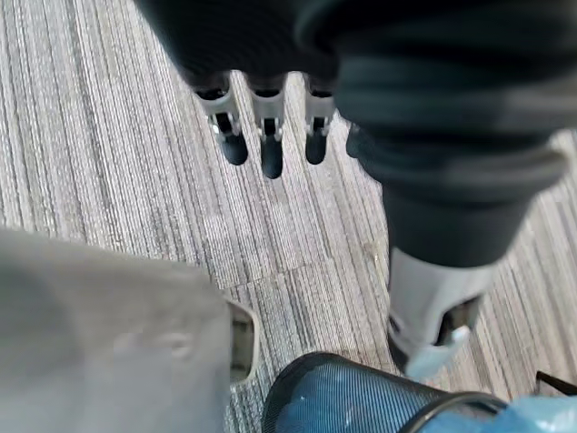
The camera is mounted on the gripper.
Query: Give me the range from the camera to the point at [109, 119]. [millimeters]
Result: Depth: 383 millimeters.
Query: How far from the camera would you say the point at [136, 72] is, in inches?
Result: 16.3 inches or so.
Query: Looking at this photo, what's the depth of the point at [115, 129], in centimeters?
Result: The depth is 38.3 centimeters.
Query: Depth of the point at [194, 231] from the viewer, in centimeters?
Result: Roughly 39.0 centimeters from the viewpoint.
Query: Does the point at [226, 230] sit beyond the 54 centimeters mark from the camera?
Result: No.
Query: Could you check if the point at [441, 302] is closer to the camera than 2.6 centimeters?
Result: No.
